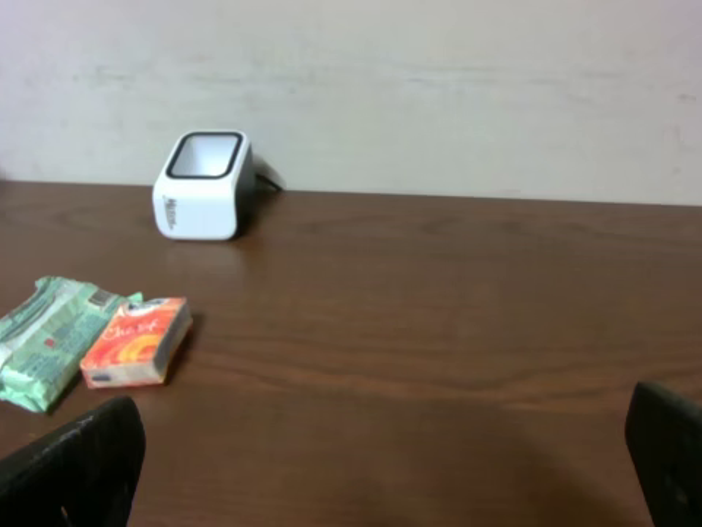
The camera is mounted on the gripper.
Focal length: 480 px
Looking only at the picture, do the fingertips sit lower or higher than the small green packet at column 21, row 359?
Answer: lower
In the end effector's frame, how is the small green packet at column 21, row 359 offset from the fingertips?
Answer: left: 235mm; down: 116mm; forward: 181mm
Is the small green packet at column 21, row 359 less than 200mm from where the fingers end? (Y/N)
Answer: N
